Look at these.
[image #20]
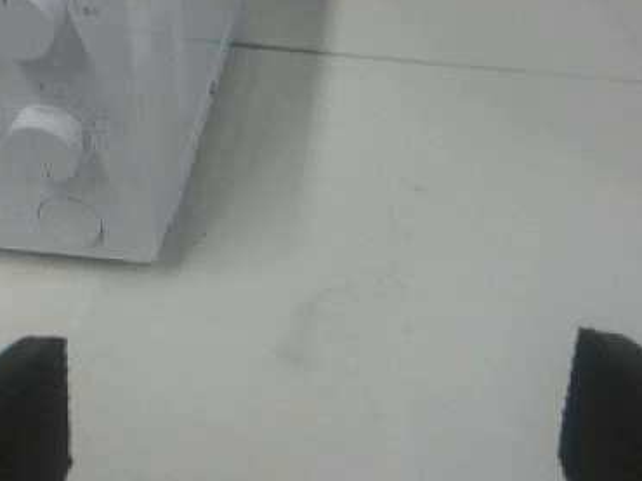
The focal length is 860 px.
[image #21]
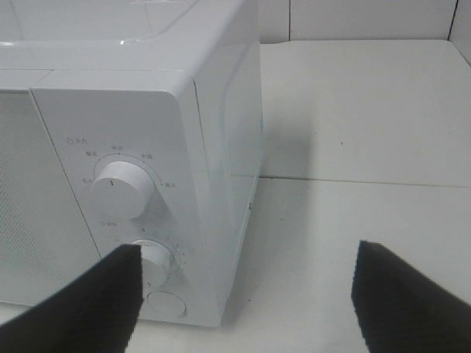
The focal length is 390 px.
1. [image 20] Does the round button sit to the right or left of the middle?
left
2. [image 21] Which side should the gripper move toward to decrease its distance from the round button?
left
